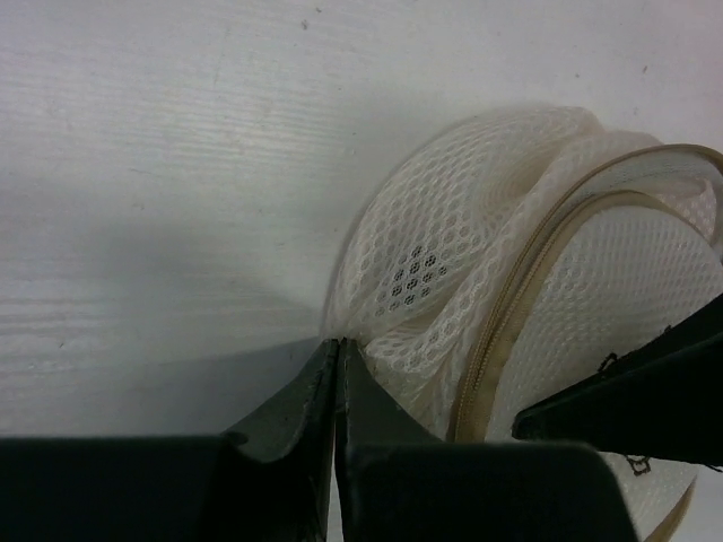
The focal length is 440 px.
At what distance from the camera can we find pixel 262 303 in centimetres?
13.7

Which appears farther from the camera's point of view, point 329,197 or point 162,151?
point 329,197

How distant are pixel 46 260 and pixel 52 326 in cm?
1.7

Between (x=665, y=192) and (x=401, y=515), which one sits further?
(x=665, y=192)

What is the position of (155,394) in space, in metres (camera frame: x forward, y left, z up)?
(0.127, 0.062, -0.035)

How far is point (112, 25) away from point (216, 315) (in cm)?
8.0

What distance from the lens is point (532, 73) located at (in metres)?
0.17

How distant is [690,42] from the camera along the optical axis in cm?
21.0

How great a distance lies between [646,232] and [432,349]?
0.08m

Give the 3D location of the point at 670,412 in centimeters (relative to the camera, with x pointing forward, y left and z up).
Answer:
(12.6, -8.8, -4.0)

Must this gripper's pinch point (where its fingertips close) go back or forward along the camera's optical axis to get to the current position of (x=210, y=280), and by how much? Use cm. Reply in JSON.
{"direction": "back", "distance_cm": 2.0}

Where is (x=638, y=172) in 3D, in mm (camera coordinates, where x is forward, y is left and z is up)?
(156, -97, 37)

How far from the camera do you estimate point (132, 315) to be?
121 millimetres

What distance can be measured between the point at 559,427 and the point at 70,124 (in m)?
0.16

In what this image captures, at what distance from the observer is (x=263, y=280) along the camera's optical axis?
136 mm

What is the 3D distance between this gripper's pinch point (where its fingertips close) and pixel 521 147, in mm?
97

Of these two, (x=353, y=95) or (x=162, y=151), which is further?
(x=353, y=95)

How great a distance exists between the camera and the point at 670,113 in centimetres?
21.2

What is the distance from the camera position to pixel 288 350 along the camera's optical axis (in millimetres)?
143

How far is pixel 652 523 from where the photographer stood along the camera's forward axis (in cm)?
16.5

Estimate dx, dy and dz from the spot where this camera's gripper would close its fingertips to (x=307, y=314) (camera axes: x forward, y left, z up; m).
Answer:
(-0.004, 0.012, 0.011)

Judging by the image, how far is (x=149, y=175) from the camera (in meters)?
0.12

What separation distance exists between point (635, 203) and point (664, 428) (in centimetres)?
7.2

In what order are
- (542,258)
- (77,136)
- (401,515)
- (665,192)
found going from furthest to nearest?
(665,192) → (542,258) → (77,136) → (401,515)

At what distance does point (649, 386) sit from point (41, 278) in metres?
0.17

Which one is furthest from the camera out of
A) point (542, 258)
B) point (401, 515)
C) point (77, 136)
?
point (542, 258)

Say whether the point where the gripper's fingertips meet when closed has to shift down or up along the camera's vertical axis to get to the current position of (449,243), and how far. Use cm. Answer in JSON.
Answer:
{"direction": "up", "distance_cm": 3.4}
